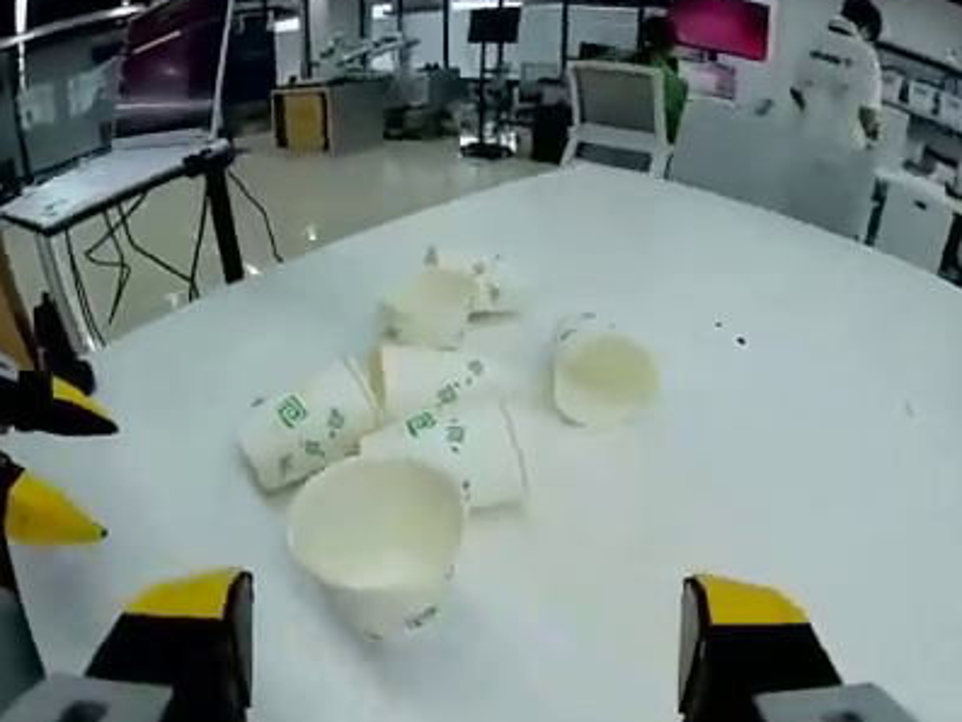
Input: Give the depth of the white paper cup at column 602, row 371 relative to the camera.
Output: About 351 mm.
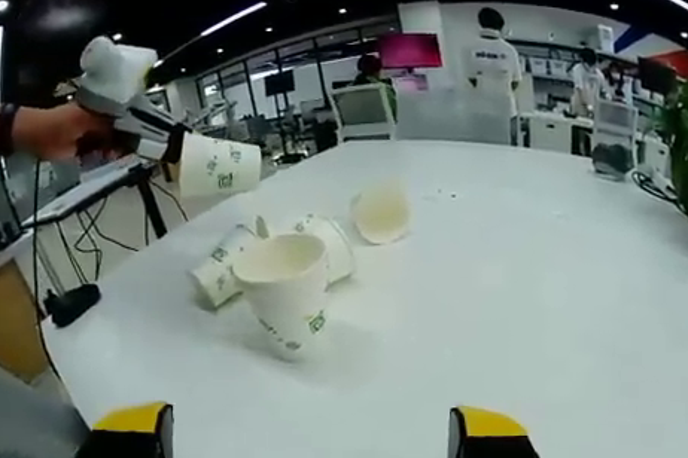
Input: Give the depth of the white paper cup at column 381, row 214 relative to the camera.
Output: About 407 mm.
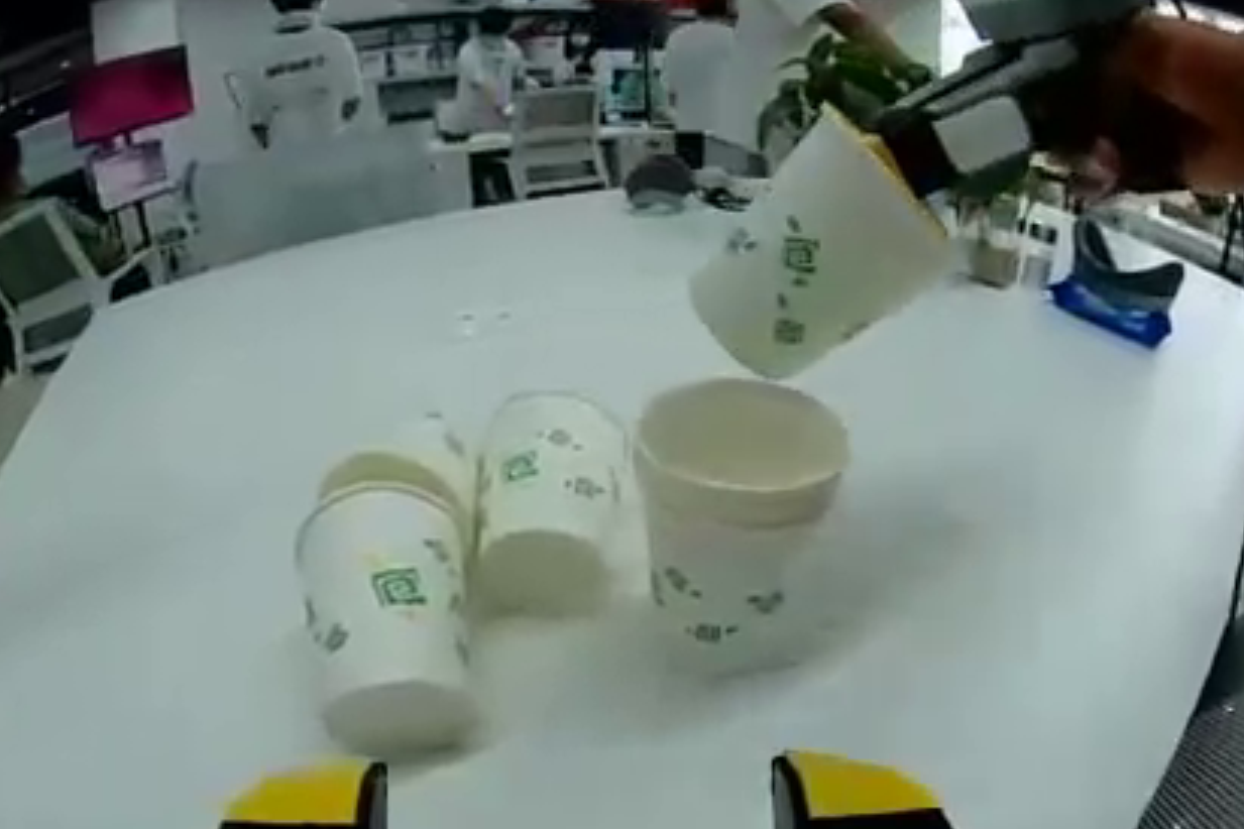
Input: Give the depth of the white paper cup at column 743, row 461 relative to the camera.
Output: About 217 mm.
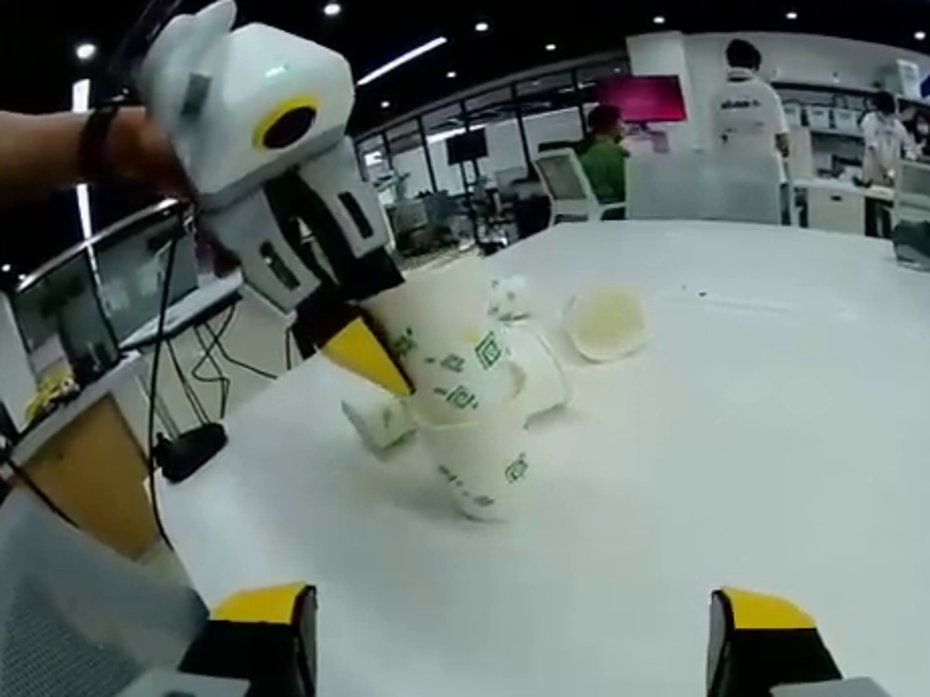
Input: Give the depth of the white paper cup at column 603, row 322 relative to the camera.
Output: About 408 mm.
